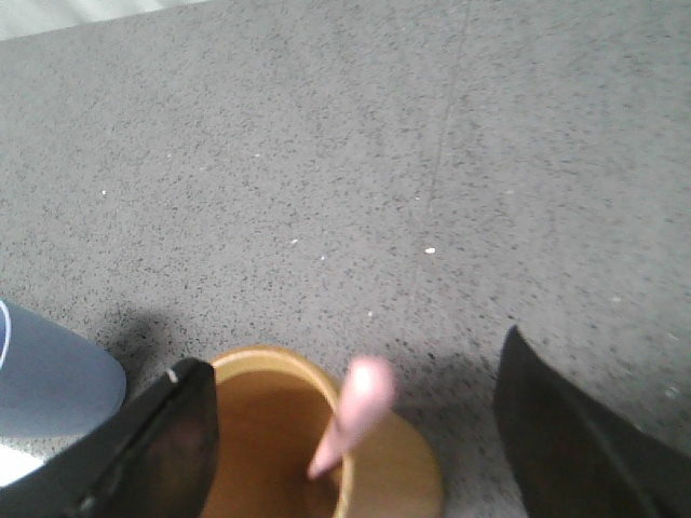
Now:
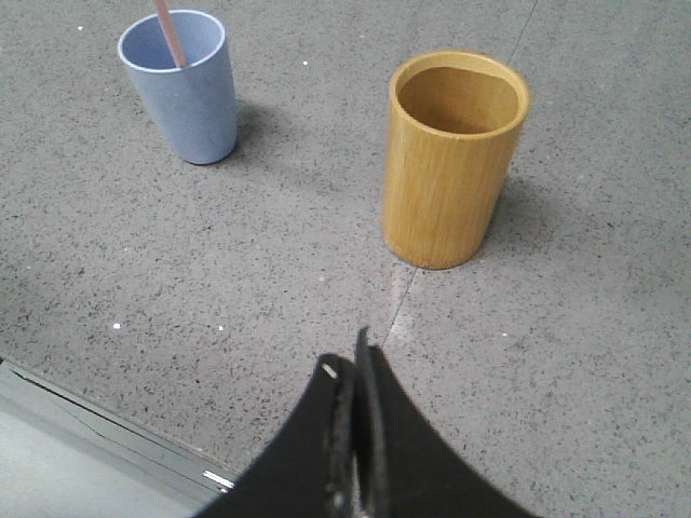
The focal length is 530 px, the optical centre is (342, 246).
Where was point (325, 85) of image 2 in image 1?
[220, 254]
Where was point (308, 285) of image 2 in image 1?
out of view
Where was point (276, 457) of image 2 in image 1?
on the gripper
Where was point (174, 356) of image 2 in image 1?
out of view
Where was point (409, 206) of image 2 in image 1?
out of view
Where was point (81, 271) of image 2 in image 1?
out of view
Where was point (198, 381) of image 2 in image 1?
out of view
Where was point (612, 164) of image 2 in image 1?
[622, 291]
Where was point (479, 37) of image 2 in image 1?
[399, 103]
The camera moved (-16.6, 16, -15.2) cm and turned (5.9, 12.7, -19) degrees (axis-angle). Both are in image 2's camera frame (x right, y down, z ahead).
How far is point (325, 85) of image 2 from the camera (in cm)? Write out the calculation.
In image 1: (220, 254)
Lens distortion: small
Without the rotation = (220, 254) rotated by (-5.9, -12.7, 19) degrees = (84, 247)
Disparity in x = 84 - 325 = -241 px
Pixels from centre = 84 - 342 = -258 px
Depth = (focal length * move right - pixels from centre * move ahead) / disparity = (530 * (-16.6) - (-258) * (-15.2)) / (-241) = (-8798 - 3921.6) / (-241) = -12719.6 / (-241) = 52.8 cm
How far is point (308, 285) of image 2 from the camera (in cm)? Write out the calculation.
In image 1: out of view, so can't triangulate
Depth: about 39.2 cm
